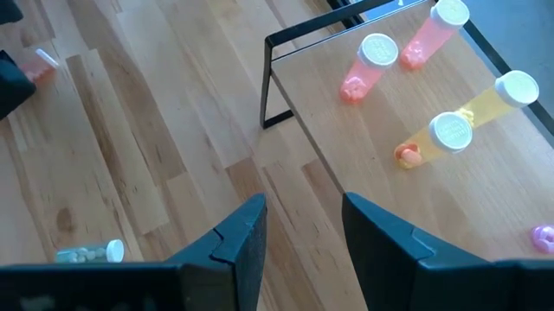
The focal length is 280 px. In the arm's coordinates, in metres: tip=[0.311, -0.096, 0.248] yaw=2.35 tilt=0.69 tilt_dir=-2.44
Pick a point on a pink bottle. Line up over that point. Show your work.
Pink bottle: pixel (377, 51)
Where the gripper would land: (277, 237)
Offset right in the image ≈ 0.059 m
Offset up in the image ≈ 0.117 m
Image right, in the arm's axes = (cos(yaw), sin(yaw)) = (cos(2.35), sin(2.35)) = (-0.703, 0.711)
Image up, in the arm's axes = (-sin(yaw), cos(yaw)) = (-0.711, -0.703)
Move = offset right × image right + offset up × image up = 0.059 × (-0.703, 0.711) + 0.117 × (-0.711, -0.703) = (-0.125, -0.040) m
Goal = tip + move = (0.311, -0.096) + (-0.125, -0.040) = (0.186, -0.136) m
Length of the move = √((-0.125)² + (-0.040)²) = 0.131 m
Lined up to begin with (within 0.02 m)? 0.131 ≥ 0.02, so no
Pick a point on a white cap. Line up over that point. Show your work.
White cap: pixel (516, 86)
Where the gripper would land: (277, 237)
Offset right in the image ≈ 0.159 m
Offset up in the image ≈ 0.094 m
Image right, in the arm's axes = (cos(yaw), sin(yaw)) = (cos(2.35), sin(2.35)) = (-0.703, 0.711)
Image up, in the arm's axes = (-sin(yaw), cos(yaw)) = (-0.711, -0.703)
Move = offset right × image right + offset up × image up = 0.159 × (-0.703, 0.711) + 0.094 × (-0.711, -0.703) = (-0.179, 0.047) m
Goal = tip + move = (0.311, -0.096) + (-0.179, 0.047) = (0.132, -0.049) m
Length of the move = √((-0.179)² + 0.047²) = 0.185 m
Lined up to begin with (within 0.02 m)? 0.185 ≥ 0.02, so no
